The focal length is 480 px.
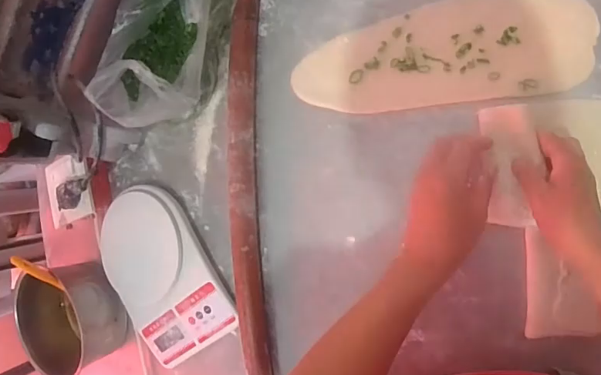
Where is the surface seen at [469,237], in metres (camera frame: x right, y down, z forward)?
(0.143, 0.042, 0.382)

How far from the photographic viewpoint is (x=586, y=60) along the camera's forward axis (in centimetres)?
41.8

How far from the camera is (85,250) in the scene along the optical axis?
2.258ft

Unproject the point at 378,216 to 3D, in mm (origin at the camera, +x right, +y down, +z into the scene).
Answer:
(82, 31, 497)

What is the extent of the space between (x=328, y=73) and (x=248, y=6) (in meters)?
0.128

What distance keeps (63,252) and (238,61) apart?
16.30 inches

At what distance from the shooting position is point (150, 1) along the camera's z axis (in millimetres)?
522

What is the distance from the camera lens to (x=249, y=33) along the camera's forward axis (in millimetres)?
524

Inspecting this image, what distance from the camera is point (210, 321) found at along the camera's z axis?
0.563 metres

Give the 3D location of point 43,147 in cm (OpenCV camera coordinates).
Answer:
(-27.7, -4.6, 44.5)

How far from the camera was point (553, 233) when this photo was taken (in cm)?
33.4

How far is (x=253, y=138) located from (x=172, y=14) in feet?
0.697

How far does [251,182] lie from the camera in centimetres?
54.0

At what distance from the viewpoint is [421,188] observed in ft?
1.301

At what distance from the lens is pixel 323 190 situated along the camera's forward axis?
20.42 inches

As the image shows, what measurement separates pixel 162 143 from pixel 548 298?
0.493 meters
